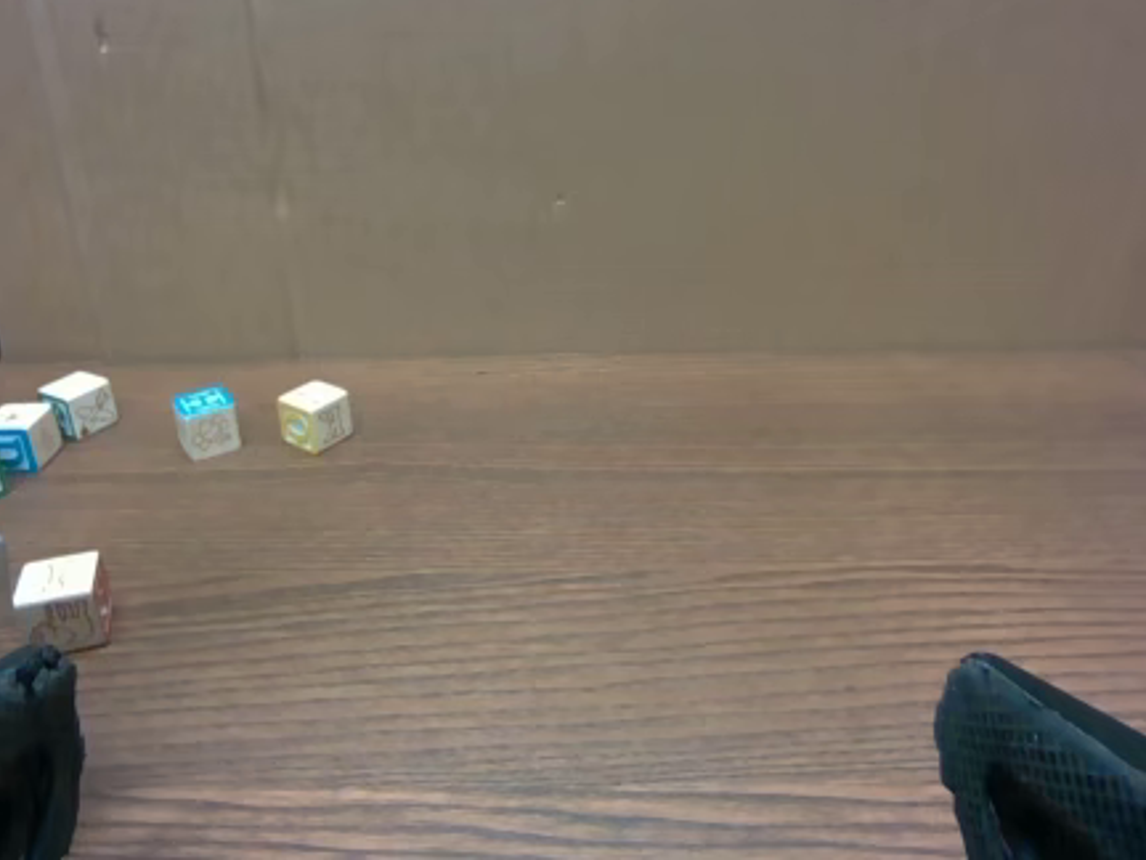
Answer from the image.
Which side of the frame, right or left, is free of the small cube @ 314,412?
a. left
b. right
b. right
Which should a helper touch first if told to work through the objects from left to right in this photo, the white cube @ 62,598 or the small cube @ 314,412?
a. the small cube
b. the white cube
b. the white cube
If a marble started at the white cube @ 62,598 and rolled straight toward the left edge of the photo, would it cross the photo's centre line?
a. yes
b. no
b. no
